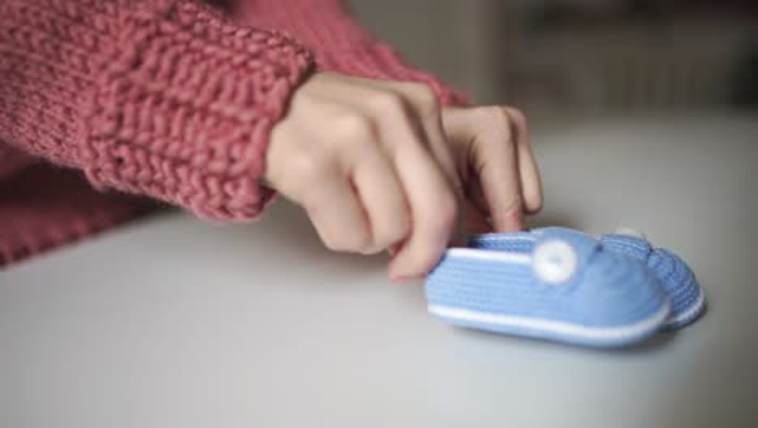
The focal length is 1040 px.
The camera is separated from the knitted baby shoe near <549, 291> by 0.404 metres.
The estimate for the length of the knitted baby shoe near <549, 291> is 0.093 metres.
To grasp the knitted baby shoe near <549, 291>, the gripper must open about 0.042 metres.
